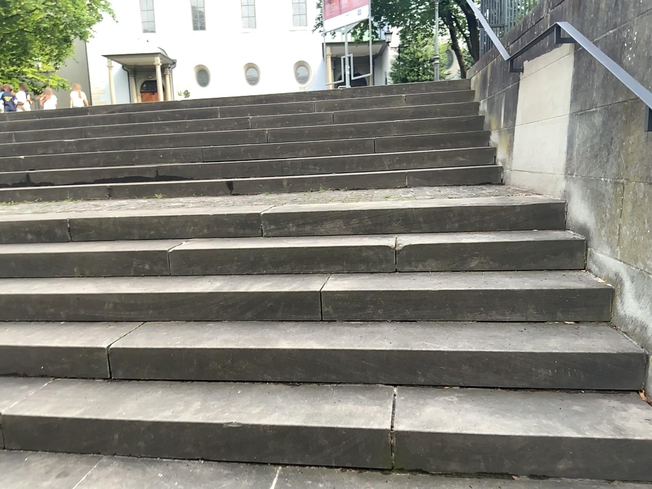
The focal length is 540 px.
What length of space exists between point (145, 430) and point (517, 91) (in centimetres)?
324

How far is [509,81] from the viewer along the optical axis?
158 inches

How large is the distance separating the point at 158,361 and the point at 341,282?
92 centimetres

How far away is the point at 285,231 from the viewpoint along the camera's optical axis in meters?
3.12

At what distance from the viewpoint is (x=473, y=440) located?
1732 millimetres

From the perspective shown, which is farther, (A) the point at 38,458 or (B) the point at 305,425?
(A) the point at 38,458

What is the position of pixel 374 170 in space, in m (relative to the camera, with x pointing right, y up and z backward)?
(0.44, 0.61, -4.48)

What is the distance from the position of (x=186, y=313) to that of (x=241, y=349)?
0.48m

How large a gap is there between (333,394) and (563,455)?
793 millimetres

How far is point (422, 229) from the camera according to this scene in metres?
2.88

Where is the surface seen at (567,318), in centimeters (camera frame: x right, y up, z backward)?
(102, -30, -223)

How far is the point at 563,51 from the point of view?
9.32 feet

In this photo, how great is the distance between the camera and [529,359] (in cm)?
198

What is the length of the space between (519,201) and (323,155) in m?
2.30

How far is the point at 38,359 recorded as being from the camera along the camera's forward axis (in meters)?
2.37

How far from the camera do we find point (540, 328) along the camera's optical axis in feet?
7.07

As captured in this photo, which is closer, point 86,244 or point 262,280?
point 262,280

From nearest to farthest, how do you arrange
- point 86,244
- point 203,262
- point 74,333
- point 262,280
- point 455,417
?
point 455,417
point 74,333
point 262,280
point 203,262
point 86,244

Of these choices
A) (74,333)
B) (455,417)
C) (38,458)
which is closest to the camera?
(455,417)

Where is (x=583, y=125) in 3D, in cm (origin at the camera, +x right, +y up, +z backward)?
(123, 56, -255)

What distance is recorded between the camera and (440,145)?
4730mm

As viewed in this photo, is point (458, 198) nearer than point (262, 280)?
No

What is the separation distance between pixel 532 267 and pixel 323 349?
1.13 metres
